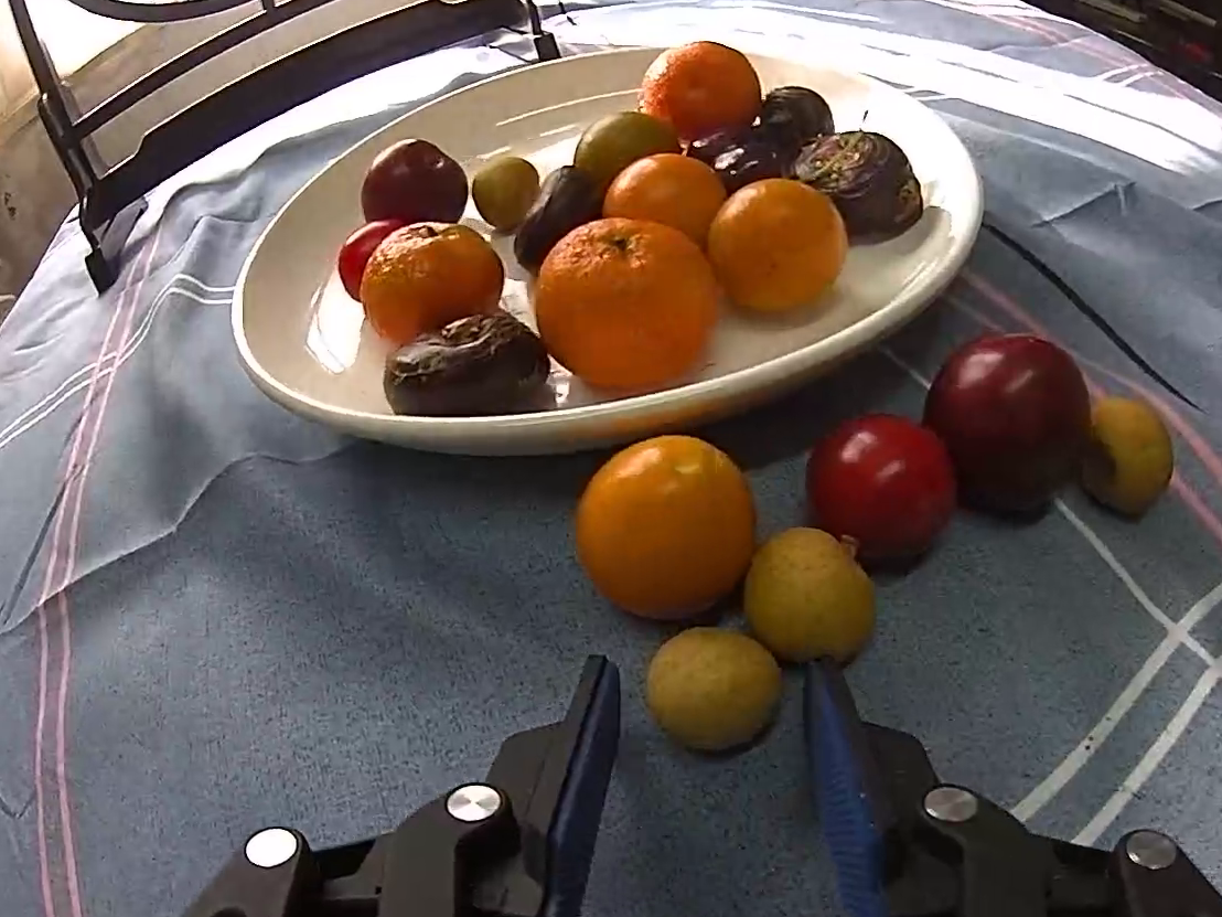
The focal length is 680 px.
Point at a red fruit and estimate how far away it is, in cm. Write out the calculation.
Location: (882, 486)
Endpoints: (823, 439), (942, 533)
Size in the image = sqrt((942 - 823)^2 + (533 - 439)^2) = 152 px
Real size: about 3.1 cm
Distance = focal length * real size / size in the image = 680 * 3.1 / 152 = 13.9 cm
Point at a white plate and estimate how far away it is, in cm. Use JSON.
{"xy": [939, 269], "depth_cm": 15.3}
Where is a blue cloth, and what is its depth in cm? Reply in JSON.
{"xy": [277, 624], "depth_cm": 14.3}
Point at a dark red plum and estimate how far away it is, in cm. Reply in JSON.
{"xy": [1008, 420], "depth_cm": 12.9}
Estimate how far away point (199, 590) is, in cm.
15.0
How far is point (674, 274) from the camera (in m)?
0.15
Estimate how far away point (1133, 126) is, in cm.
30.3
